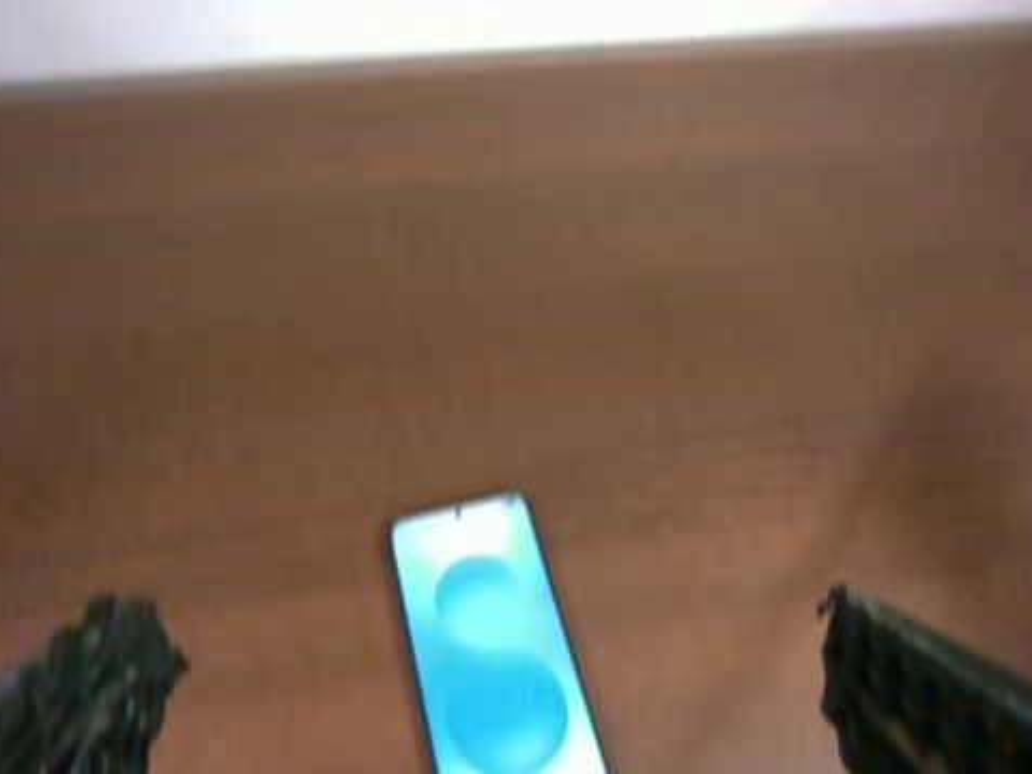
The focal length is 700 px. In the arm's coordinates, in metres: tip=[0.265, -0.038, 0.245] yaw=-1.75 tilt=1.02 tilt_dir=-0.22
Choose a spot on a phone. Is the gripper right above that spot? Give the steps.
Phone: at (508, 717)
Where the gripper would land: (465, 766)
Gap right in the image ≈ 0.019 m
Gap up in the image ≈ 0.020 m
Image right, in the arm's axes = (cos(yaw), sin(yaw)) = (cos(-1.75), sin(-1.75)) = (-0.178, -0.984)
Image up, in the arm's axes = (-sin(yaw), cos(yaw)) = (0.984, -0.178)
Move = gap right × image right + gap up × image up = 0.019 × (-0.178, -0.984) + 0.020 × (0.984, -0.178) = (0.016, -0.022) m
New position = tip + move = (0.265, -0.038) + (0.016, -0.022) = (0.281, -0.060) m
Length of the move = √(0.016² + (-0.022)²) = 0.027 m
Lined up (within 0.02 m)? 0.027 ≥ 0.02, so no
